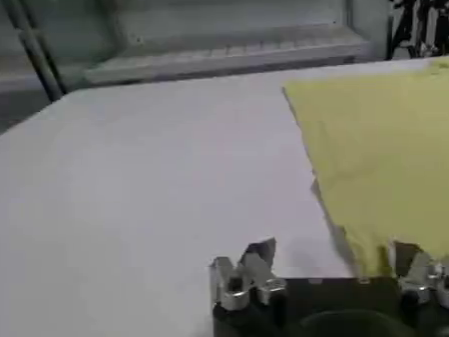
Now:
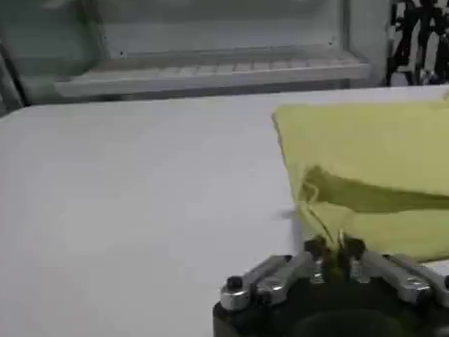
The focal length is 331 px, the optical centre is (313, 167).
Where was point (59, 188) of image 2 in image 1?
[124, 146]
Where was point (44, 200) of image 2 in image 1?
[116, 154]
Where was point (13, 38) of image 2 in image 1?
[49, 31]
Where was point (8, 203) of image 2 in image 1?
[91, 157]
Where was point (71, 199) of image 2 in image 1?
[135, 153]
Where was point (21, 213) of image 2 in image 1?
[103, 163]
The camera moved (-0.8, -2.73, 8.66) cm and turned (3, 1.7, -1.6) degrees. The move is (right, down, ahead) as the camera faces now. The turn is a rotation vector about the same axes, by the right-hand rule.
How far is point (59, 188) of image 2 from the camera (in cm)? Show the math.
In image 1: (124, 146)
Lens distortion: small
Without the rotation = (124, 146) rotated by (-3, -1.7, 1.6) degrees = (112, 158)
Parallax in x = 112 - 59 = 53 px
Pixels from centre = 112 - 313 = -201 px
Depth = (focal length * move right - pixels from centre * move ahead) / parallax = (331 * (-0.8) - (-201) * 8.66) / 53 = (-264.8 - (-1740.66)) / 53 = 1475.86 / 53 = 27.8 cm
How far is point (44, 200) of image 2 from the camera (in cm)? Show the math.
In image 1: (116, 154)
Lens distortion: small
Without the rotation = (116, 154) rotated by (-3, -1.7, 1.6) degrees = (103, 166)
Parallax in x = 103 - 44 = 59 px
Pixels from centre = 103 - 313 = -210 px
Depth = (focal length * move right - pixels from centre * move ahead) / parallax = (331 * (-0.8) - (-210) * 8.66) / 59 = (-264.8 - (-1818.6)) / 59 = 1553.8 / 59 = 26.3 cm
